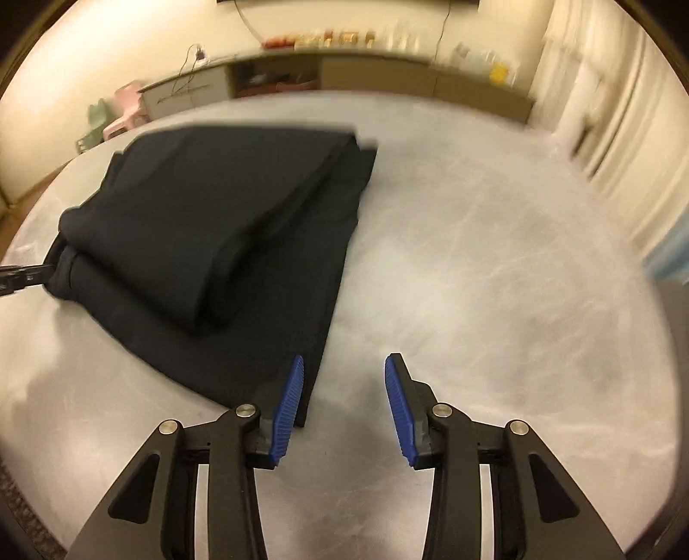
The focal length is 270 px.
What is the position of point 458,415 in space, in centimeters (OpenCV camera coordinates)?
(3.5, 3.8, 7.1)

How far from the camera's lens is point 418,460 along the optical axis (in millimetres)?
62

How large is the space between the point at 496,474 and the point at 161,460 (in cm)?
9.8

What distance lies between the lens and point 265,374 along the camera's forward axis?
0.14m

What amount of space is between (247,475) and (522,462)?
0.07 meters

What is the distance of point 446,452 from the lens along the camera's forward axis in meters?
0.06

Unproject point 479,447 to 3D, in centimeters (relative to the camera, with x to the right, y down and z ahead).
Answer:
(4.0, 4.6, 6.1)

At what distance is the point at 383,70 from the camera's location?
3.483 ft

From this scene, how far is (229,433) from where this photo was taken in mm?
63

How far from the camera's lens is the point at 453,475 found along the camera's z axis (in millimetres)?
49

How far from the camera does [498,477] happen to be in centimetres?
5.5

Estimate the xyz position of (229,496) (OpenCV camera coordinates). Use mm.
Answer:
(-25, 45, 42)

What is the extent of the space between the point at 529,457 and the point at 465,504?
1.10 inches

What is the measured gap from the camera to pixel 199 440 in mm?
64

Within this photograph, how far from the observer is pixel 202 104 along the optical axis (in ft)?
3.80
